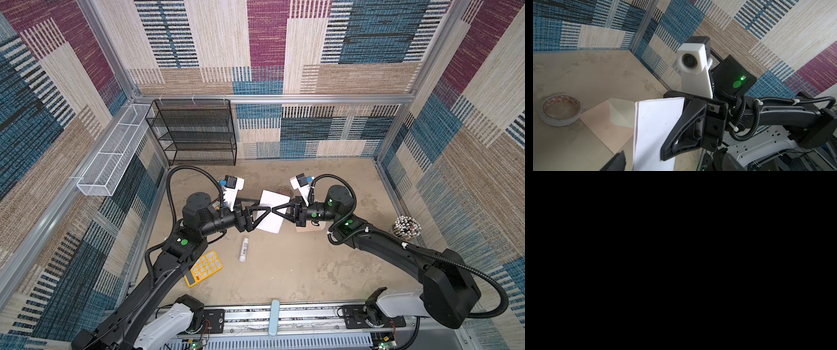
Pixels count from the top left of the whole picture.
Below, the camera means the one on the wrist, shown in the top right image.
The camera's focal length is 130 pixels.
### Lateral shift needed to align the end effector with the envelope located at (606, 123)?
0.223 m left

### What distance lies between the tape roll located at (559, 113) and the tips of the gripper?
0.430 m

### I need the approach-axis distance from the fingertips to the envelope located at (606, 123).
0.270 m

